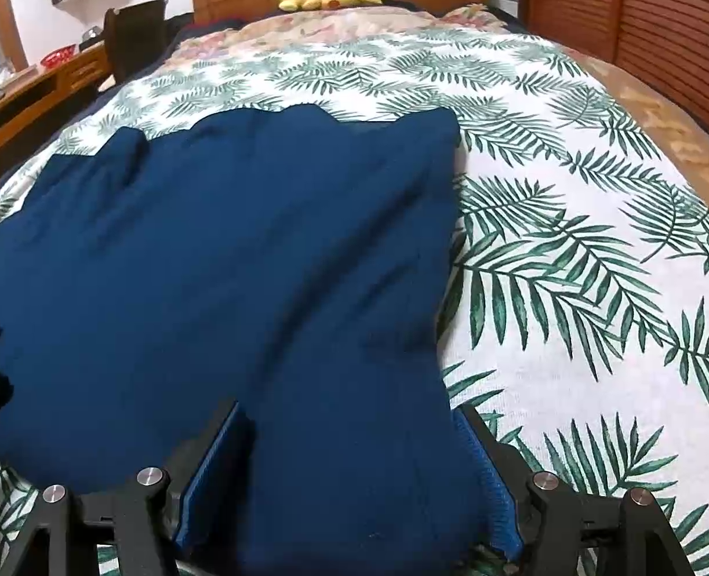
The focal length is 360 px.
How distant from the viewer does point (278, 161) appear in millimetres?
256

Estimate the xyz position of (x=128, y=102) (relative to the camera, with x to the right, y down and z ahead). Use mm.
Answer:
(-506, -437, 610)

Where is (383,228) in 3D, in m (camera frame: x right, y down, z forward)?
(0.016, -0.032, 0.190)

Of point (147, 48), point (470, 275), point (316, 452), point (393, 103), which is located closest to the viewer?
point (316, 452)

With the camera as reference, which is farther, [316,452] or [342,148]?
[342,148]

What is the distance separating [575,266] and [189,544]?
22.1 centimetres

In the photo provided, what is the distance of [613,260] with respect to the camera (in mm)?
182

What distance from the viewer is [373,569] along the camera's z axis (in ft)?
0.25

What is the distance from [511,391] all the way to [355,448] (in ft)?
0.22

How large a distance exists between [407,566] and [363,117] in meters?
0.38

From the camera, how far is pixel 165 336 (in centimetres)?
15.2

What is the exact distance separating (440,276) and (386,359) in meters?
0.05

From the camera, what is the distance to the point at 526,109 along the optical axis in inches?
13.34

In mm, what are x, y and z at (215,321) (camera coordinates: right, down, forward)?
(-64, 15, 155)

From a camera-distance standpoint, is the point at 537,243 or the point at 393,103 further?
the point at 393,103

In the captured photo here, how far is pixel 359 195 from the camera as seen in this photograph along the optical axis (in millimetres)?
208

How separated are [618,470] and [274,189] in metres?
0.25

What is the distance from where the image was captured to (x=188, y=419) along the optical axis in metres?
0.12

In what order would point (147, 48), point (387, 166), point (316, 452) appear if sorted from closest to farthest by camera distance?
point (316, 452) < point (387, 166) < point (147, 48)

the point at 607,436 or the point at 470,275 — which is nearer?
the point at 607,436

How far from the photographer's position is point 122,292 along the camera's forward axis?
178mm

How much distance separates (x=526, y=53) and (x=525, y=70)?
0.08m

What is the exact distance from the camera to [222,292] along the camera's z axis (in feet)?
0.55
